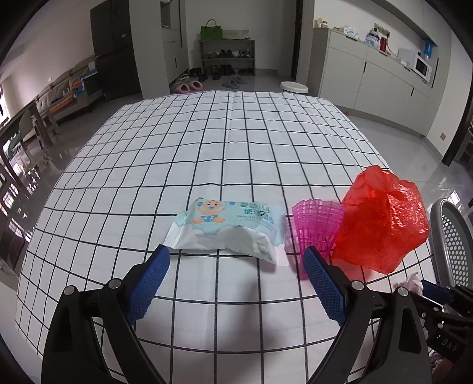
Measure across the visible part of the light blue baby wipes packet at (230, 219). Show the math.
Actual size: about 4.4 cm
Edges: (226, 247), (234, 201)
Apparent size = sqrt((234 - 226)^2 + (247 - 201)^2) = 47 px
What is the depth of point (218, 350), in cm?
11.1
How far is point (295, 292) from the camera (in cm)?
14.6
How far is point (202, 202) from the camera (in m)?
0.177
